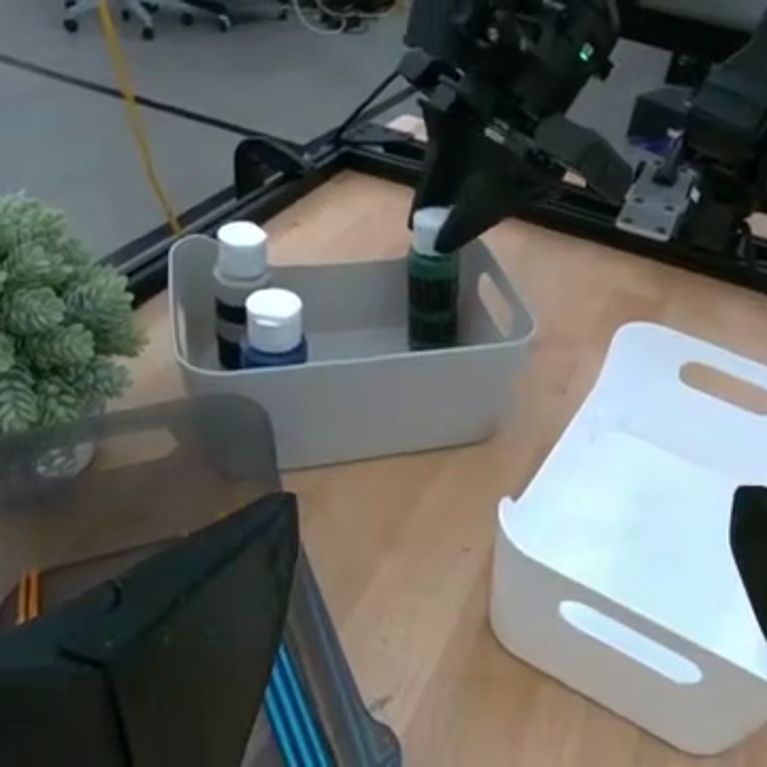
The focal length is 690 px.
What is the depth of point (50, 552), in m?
0.323
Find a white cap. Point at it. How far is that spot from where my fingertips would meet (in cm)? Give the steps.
Where the fingertips would meet: pixel (510, 511), depth ~ 11.0 cm
White cap: pixel (273, 305), depth ~ 33.5 cm
Forward = object depth - fingertip depth = 33.5 - 11.0 = 22.5 cm
Right of the fingertips ~ -9.4 cm
Down from the fingertips ~ -6.0 cm
Total distance = sqrt(forward**2 + right**2 + down**2) = sqrt(22.5**2 + (-9.4)**2 + (-6.0)**2) = 25.1 cm
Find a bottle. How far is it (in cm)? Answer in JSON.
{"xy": [433, 267], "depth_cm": 43.1}
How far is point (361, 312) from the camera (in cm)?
47.8
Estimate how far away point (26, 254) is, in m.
0.301
